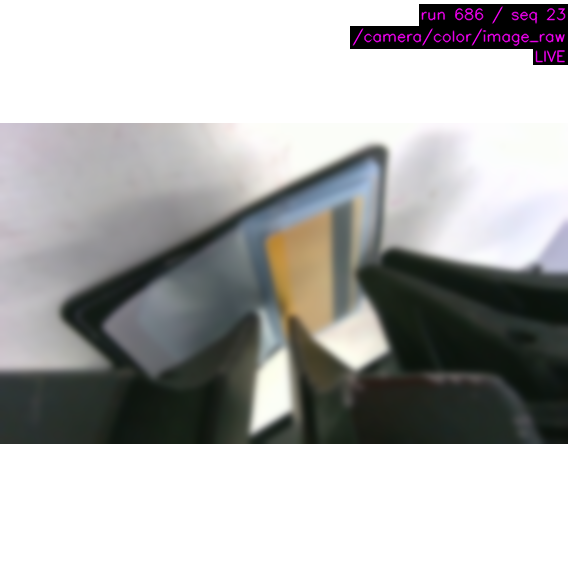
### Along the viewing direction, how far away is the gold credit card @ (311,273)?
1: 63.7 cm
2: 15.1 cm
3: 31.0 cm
2: 15.1 cm

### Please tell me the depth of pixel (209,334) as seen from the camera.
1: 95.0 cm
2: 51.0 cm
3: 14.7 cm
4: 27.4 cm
3: 14.7 cm

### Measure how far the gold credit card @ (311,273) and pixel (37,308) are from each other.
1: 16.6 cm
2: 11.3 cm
2: 11.3 cm

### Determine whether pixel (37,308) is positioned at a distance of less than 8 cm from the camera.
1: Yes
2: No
2: No

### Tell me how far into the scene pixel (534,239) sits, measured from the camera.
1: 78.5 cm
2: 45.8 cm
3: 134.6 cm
2: 45.8 cm

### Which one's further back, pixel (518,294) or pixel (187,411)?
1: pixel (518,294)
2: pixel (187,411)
1: pixel (518,294)

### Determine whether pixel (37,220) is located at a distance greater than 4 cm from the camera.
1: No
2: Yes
2: Yes

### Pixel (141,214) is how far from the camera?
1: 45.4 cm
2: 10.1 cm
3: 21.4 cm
2: 10.1 cm

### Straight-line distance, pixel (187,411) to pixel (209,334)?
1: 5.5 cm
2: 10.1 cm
2: 10.1 cm

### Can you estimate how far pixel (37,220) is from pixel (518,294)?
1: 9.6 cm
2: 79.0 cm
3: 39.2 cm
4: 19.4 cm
4: 19.4 cm

